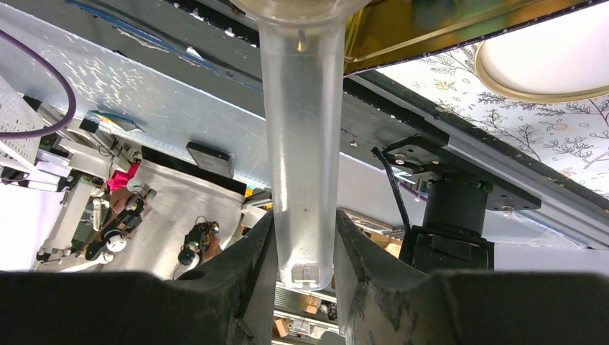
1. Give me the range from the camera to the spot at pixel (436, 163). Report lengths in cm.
Close to 34.7 cm.
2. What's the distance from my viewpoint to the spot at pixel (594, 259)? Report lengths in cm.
About 48.2 cm.
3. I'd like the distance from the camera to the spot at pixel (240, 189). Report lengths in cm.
Close to 101.5 cm.
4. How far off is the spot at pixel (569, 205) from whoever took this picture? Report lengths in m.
About 0.364 m from the camera.
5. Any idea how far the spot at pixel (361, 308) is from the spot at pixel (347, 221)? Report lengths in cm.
Straight line: 5.5 cm.
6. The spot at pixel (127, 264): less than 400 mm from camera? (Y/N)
N.
